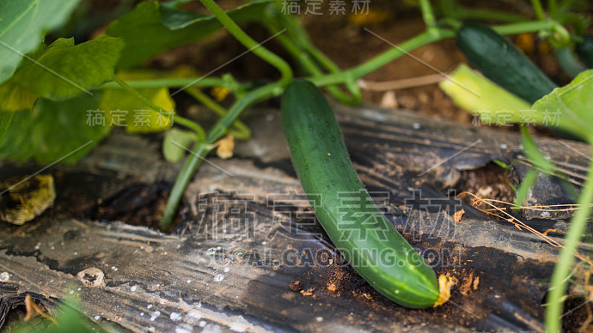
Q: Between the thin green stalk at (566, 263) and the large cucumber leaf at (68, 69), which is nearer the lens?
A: the thin green stalk
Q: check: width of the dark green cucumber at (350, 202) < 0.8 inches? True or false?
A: false
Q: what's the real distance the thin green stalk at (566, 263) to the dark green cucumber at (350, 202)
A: 5.7 inches
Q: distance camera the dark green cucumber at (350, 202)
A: 16.4 inches
